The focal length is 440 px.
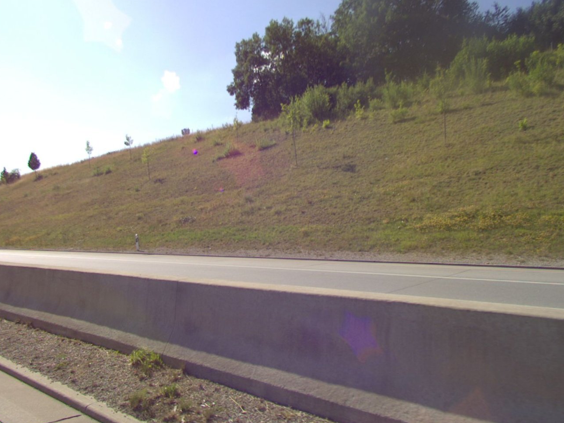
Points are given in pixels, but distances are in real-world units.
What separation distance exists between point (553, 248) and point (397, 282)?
806 centimetres

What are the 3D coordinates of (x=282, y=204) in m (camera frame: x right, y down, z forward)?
(0.02, -0.41, 27.79)

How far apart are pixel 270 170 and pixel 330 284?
27324mm

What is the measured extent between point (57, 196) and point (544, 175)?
61687mm

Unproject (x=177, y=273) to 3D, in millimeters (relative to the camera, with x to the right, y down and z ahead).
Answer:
(-3307, 1898, 13508)

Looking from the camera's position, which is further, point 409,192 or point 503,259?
point 409,192

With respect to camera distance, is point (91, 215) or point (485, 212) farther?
point (91, 215)

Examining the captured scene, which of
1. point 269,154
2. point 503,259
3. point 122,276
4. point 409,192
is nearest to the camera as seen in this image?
point 122,276

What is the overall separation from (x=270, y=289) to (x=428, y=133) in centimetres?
2620

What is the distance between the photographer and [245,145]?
2006 inches

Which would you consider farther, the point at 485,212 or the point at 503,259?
the point at 485,212

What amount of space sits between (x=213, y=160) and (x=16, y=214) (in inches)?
1294

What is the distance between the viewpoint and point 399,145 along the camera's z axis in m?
31.6

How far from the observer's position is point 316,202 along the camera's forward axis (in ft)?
86.3

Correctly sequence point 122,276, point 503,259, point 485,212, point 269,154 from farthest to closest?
point 269,154 > point 485,212 > point 503,259 > point 122,276

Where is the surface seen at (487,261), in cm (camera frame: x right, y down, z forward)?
(676, 164, 1499)

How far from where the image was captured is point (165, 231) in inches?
1217

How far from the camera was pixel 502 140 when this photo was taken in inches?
1035

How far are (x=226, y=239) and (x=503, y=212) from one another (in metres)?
14.3

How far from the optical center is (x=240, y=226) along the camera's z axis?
26.8 meters

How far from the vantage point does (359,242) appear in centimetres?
2004

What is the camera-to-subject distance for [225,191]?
3528 cm

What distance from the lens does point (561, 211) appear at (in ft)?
56.8
